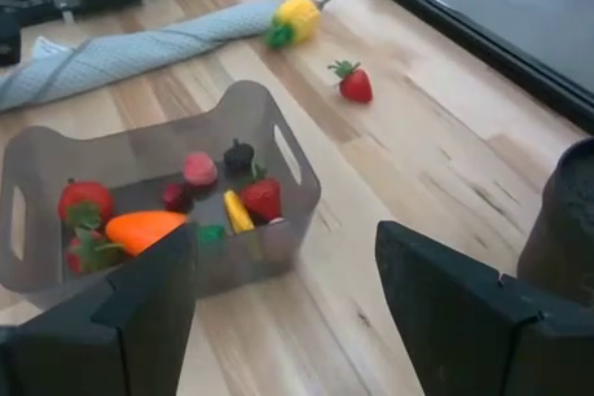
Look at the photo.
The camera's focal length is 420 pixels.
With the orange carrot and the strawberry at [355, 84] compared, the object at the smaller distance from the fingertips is the orange carrot.
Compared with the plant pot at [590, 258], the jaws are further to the left in the image.
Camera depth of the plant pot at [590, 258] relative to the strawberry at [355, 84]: closer.
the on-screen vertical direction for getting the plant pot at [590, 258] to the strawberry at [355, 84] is up
